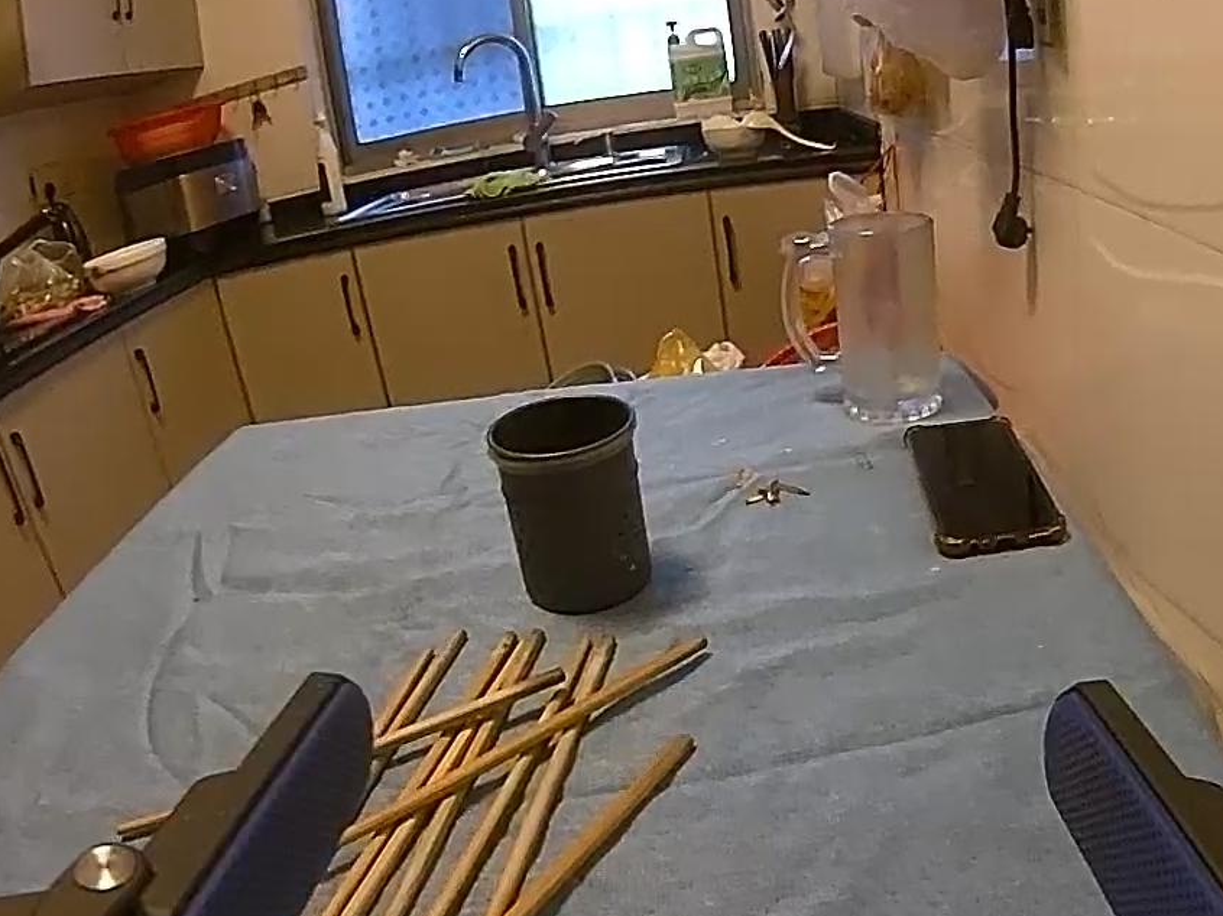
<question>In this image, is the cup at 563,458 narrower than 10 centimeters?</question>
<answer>yep</answer>
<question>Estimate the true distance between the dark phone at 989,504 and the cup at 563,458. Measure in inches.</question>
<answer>I'd say 10.2 inches.</answer>
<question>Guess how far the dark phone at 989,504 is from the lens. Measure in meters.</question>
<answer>0.524 meters or so.</answer>
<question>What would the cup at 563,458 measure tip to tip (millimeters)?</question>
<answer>My estimate is 125 millimeters.</answer>
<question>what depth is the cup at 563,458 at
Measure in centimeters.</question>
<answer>I'd estimate 44.4 centimeters.</answer>
